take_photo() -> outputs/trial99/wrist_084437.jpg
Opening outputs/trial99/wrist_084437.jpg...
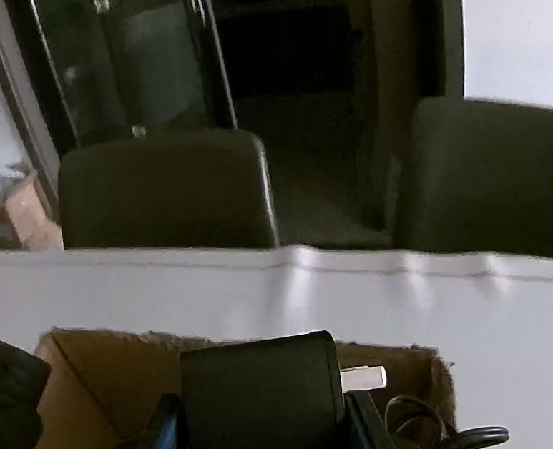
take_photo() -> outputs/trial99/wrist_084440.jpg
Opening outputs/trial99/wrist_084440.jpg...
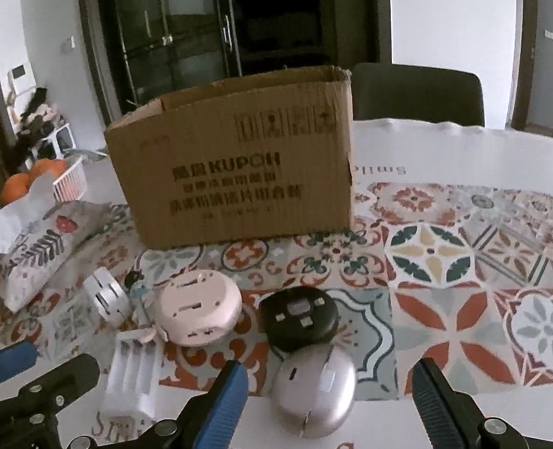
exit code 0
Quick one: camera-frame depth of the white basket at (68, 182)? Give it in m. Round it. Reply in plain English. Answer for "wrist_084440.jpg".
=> It's 0.5 m away.
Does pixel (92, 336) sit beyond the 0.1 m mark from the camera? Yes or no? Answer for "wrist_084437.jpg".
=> Yes.
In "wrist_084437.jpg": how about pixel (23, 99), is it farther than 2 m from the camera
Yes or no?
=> No.
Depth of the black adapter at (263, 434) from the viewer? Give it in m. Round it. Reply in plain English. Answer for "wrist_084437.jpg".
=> Estimated at 0.1 m.
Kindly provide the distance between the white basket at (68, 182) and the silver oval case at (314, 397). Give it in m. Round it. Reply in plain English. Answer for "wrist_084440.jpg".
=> Around 0.6 m.
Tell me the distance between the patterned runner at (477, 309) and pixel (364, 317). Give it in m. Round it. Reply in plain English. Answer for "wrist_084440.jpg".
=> approx 0.1 m
